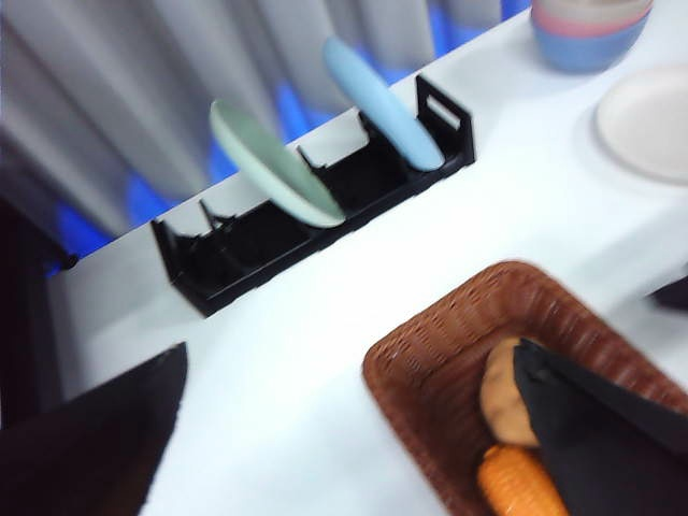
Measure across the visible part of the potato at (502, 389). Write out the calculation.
True span ≈ 8.4 cm
Edge pixels: (494, 346), (513, 444)
Span in pixels = √((513 - 494)² + (444 - 346)²) = 100 px
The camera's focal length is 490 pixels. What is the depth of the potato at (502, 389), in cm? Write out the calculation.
Distance = focal length · true span / span in pixels = 490 · 8.4 / 100 = 41.2 cm
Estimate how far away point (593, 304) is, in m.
0.494
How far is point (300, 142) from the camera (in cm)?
77.3
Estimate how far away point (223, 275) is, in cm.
61.9
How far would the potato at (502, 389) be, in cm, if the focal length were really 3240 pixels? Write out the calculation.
Distance = focal length · true span / span in pixels = 3240 · 8.4 / 100 = 272.2 cm
